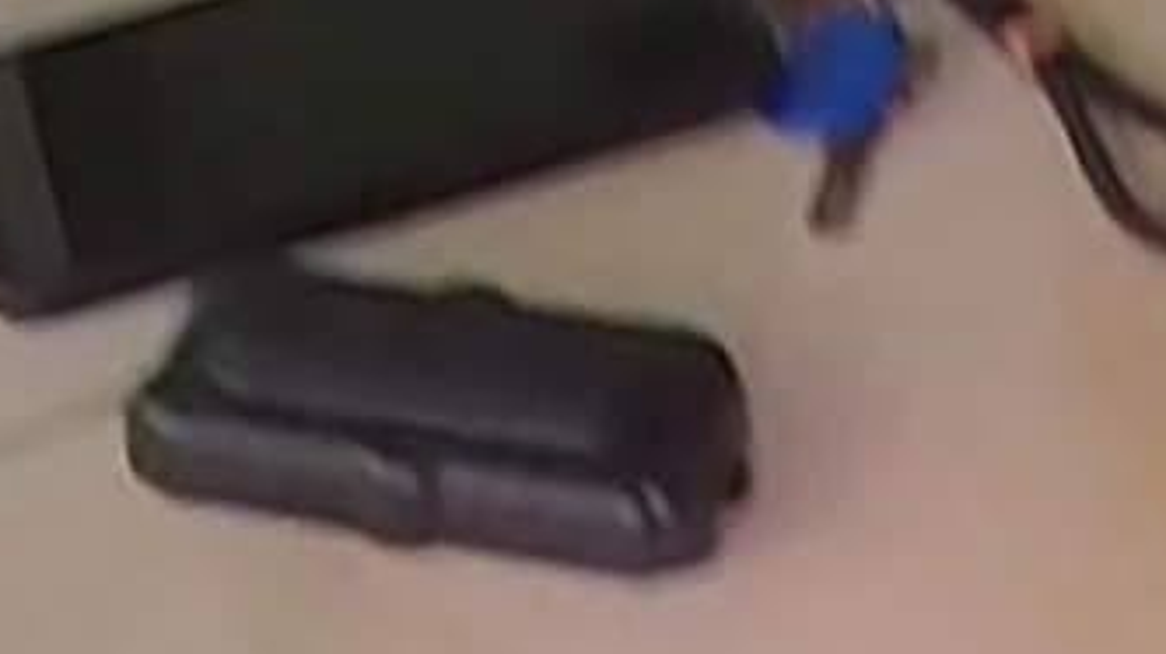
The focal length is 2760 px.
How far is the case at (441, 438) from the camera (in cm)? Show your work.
Opposite edges: (134, 389), (752, 472)
True size ≈ 11.3 cm
Size in the image = √((752 − 134)² + (472 − 389)²) = 624 px
Distance from the camera = focal length × true size / size in the image = 2760 × 11.3 / 624 = 50.0 cm
